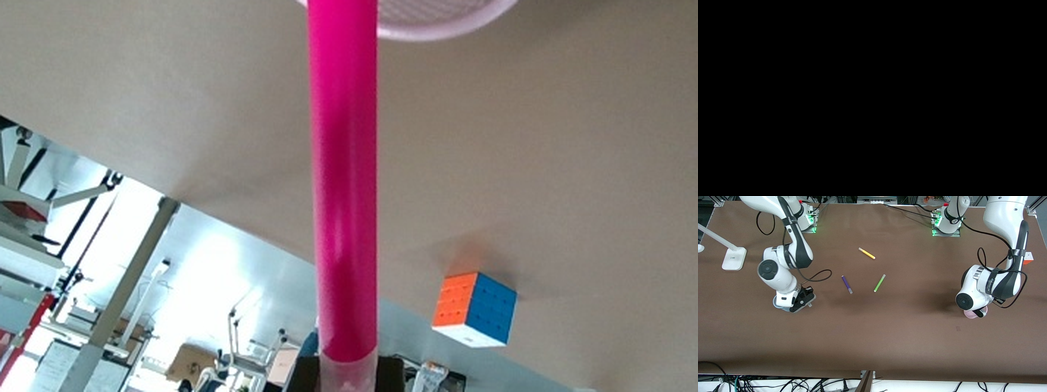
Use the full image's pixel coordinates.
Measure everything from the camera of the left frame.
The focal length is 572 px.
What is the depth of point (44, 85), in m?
0.508
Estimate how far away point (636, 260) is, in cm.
47.2
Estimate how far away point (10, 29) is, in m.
0.440
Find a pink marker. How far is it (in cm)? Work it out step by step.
Position in the image: (346, 154)
Edges: (315, 213), (376, 213)
Size in pixels = 376 − 315 = 61 px
True size ≈ 1.3 cm
Depth = focal length × true size / size in pixels = 572 × 1.3 / 61 = 12.2 cm
